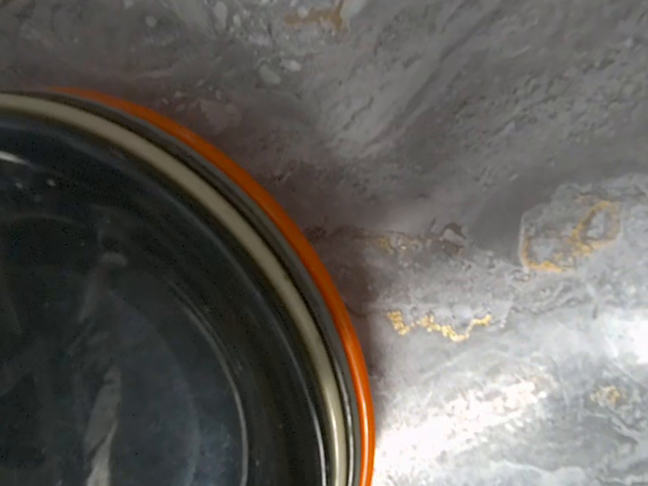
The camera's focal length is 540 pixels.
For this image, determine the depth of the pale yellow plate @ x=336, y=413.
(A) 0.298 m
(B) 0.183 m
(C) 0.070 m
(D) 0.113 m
D
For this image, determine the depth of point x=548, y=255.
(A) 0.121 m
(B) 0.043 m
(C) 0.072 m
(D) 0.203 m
A
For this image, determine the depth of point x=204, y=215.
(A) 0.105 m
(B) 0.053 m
A
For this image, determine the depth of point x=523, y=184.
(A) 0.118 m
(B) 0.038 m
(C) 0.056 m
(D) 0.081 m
A
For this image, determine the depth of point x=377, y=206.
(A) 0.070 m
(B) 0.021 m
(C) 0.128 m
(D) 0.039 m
C
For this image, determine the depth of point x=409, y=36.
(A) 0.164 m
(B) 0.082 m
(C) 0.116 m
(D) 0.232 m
C
